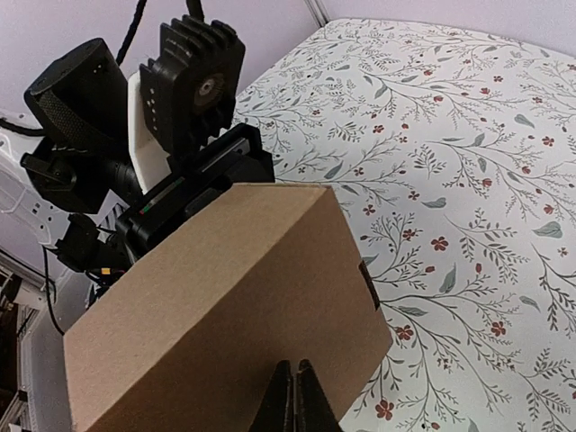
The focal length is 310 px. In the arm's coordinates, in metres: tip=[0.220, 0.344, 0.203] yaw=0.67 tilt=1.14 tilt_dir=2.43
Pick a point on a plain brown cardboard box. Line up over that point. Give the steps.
Plain brown cardboard box: at (256, 283)
Where the gripper would land: (377, 396)
Offset right in the picture ≈ 0.001 m
Offset up in the picture ≈ 0.021 m
Picture right, in the arm's axes = (cos(yaw), sin(yaw)) = (cos(0.67), sin(0.67)) = (0.784, 0.621)
Picture up, in the arm's axes = (-sin(yaw), cos(yaw)) = (-0.621, 0.784)
Move = offset right × picture right + offset up × picture up = 0.001 × (0.784, 0.621) + 0.021 × (-0.621, 0.784) = (-0.012, 0.017) m
Target = tip + move = (0.220, 0.344) + (-0.012, 0.017) = (0.208, 0.361) m
Distance to move = √((-0.012)² + 0.017²) = 0.021 m
Lined up before the move (within 0.02 m)? 0.021 ≥ 0.02, so no
